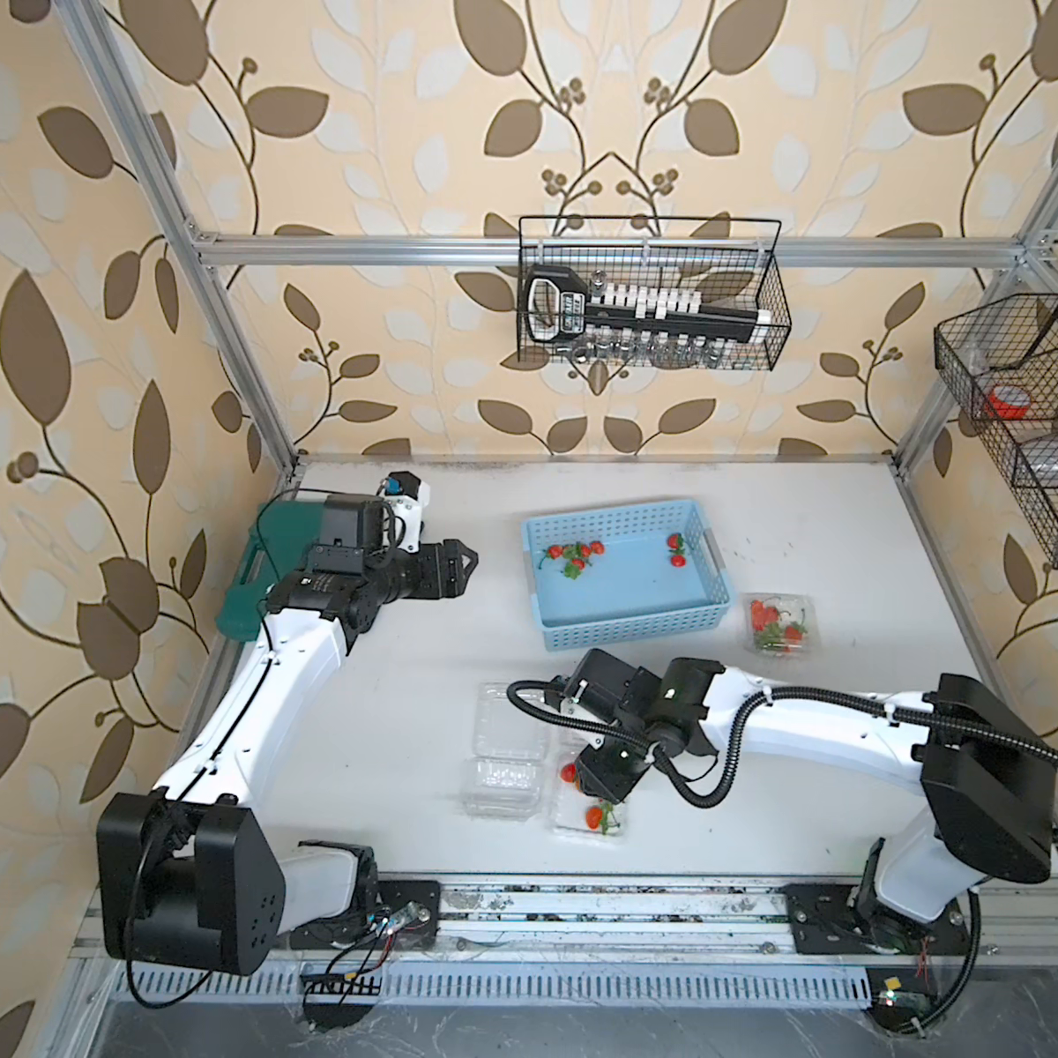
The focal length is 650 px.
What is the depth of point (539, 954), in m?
0.733
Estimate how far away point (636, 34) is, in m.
0.759
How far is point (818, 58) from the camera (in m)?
0.772
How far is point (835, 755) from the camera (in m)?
0.503
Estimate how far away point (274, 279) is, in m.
0.998
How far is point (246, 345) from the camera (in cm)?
108.6
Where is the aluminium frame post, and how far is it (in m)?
(85, 22), 0.730 m
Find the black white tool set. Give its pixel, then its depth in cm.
(606, 324), 88.0 cm
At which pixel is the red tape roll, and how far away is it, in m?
(1009, 402), 0.828 m
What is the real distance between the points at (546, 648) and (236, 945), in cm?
59.5
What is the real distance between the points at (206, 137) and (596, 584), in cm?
82.9
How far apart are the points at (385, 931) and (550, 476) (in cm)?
76.1
